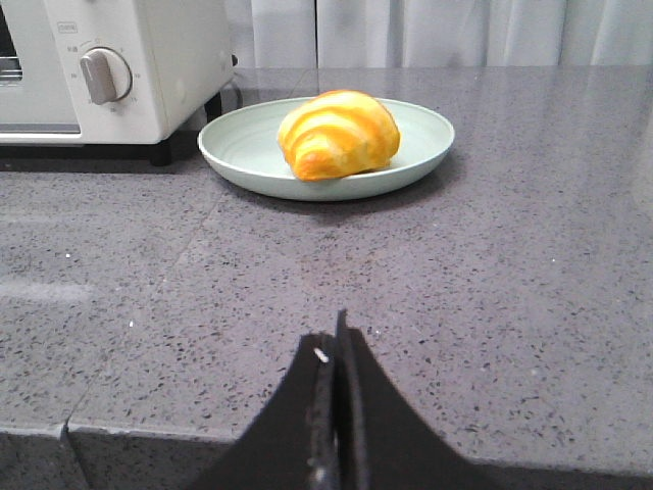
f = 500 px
What is the Euclidean distance from the gripper fingertips to the plate at <237, 143>? Report lengths in centimetres.
33.3 cm
